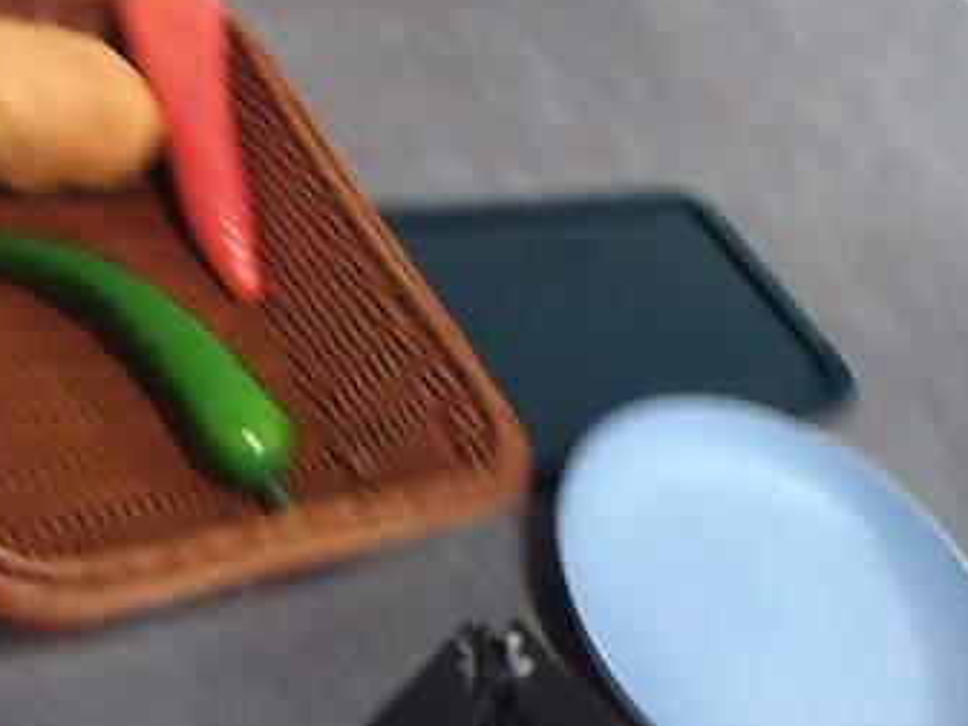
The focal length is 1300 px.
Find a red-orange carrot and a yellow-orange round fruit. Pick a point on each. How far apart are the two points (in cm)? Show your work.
Red-orange carrot: pixel (203, 119), depth ≈ 51.1 cm
Yellow-orange round fruit: pixel (27, 102), depth ≈ 47.0 cm
Gap across the image ≈ 5.3 cm
Depth gap = 51.1 − 47.0 = 4.1 cm
Distance = √(gap across the image² + depth gap²) = √(5.3² + 4.1²) = 6.7 cm
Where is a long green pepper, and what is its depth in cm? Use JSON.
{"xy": [128, 324], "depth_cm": 45.1}
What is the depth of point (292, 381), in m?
0.494
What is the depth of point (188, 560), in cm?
36.1
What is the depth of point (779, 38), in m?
0.924
